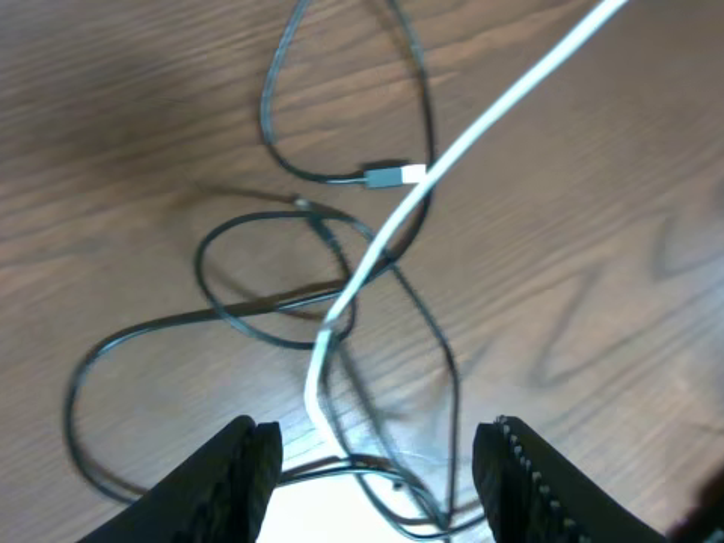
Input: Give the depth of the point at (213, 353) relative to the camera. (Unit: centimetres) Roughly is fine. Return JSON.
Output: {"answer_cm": 31}
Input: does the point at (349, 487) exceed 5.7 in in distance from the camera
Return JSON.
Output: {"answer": true}
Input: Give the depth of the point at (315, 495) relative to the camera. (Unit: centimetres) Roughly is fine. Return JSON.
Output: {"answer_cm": 31}
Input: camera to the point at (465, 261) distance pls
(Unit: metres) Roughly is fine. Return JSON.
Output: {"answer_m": 0.35}
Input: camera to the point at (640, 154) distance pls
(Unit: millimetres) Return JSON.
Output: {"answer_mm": 393}
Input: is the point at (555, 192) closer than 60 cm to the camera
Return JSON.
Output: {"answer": true}
